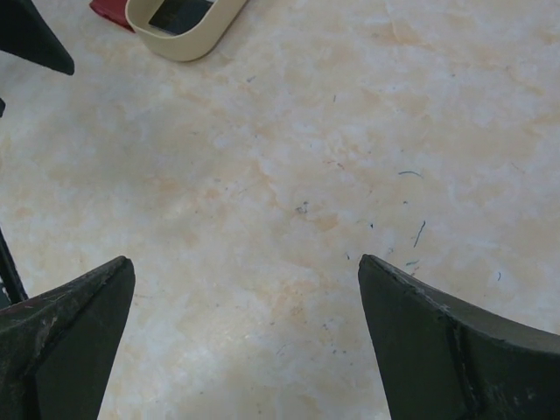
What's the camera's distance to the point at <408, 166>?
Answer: Around 0.342 m.
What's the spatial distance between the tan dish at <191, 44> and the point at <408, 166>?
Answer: Around 0.250 m.
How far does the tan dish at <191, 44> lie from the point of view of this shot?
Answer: Around 0.389 m.
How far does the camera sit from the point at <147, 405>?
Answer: Around 0.308 m.
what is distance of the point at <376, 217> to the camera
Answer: Around 0.331 m.
